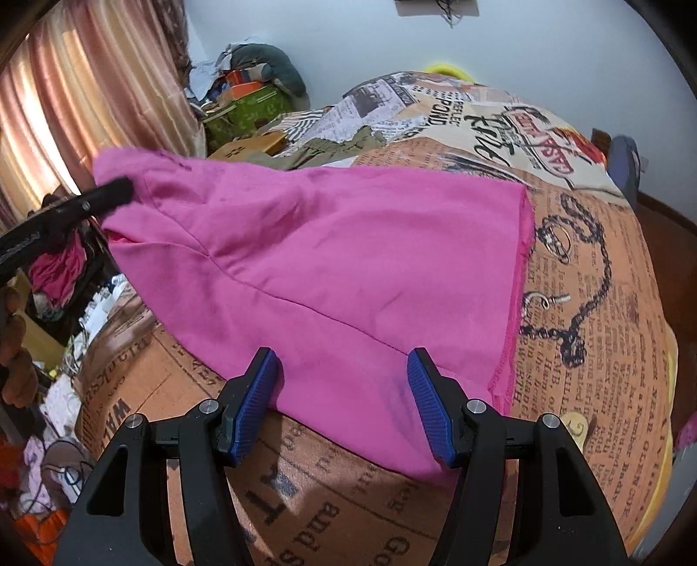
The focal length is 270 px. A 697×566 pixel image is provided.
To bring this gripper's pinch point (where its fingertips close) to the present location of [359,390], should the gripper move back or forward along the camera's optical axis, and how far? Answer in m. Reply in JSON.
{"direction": "back", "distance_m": 0.023}

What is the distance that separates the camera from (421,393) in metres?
0.09

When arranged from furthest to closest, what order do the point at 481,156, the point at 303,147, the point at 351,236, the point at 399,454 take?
the point at 303,147
the point at 481,156
the point at 351,236
the point at 399,454

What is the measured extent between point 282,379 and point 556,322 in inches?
7.61

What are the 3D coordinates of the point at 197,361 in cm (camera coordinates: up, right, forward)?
(-3.8, -7.5, 12.4)

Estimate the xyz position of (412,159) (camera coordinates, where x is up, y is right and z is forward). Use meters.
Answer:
(0.152, 0.085, 0.283)

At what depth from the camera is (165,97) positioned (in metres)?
1.13

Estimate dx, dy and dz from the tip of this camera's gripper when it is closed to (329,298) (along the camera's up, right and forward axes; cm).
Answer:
(3.1, -0.7, 1.3)

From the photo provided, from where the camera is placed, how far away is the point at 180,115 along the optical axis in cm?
126.0

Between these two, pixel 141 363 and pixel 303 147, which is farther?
pixel 303 147

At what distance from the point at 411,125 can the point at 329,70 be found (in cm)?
124.7

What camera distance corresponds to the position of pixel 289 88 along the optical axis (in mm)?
1336

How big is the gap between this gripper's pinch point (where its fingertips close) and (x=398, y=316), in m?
0.04

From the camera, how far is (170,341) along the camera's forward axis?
13.7 cm

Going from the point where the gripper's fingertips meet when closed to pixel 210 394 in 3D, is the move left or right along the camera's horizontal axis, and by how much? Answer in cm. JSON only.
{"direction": "left", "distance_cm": 6.1}

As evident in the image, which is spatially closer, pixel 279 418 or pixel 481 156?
pixel 279 418

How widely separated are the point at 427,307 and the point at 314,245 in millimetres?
82

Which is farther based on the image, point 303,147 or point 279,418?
point 303,147

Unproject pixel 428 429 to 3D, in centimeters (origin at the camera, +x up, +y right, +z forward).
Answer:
(-4.8, 3.0, 7.8)

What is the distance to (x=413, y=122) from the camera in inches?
19.16

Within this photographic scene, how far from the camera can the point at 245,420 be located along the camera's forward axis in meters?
0.07

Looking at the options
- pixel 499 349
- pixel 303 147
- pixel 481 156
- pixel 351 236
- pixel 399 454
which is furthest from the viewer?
pixel 303 147

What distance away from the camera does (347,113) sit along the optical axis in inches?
22.79

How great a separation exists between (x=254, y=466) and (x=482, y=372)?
0.354 feet

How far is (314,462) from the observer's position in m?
0.09

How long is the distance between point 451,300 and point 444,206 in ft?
0.28
